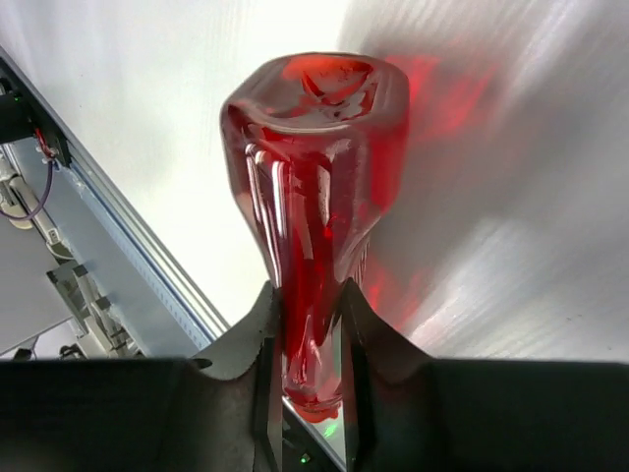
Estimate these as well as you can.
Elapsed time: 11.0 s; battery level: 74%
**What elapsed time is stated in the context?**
The stated elapsed time is 11.0 s.

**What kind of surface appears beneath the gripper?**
A shiny, silvery-grey flat surface

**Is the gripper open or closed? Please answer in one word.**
Closed

**How much distance separates the camera from the rail seen at (128, 246)?**
53.6 centimetres

**How far does pixel (189, 210) lie from the point of view of this shot?**
34.4 centimetres

**From the camera, how far is pixel (211, 123)?**
25.6 centimetres

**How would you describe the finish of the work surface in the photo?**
The surface has a smooth, shiny finish with blurred reflections and faint streaks.

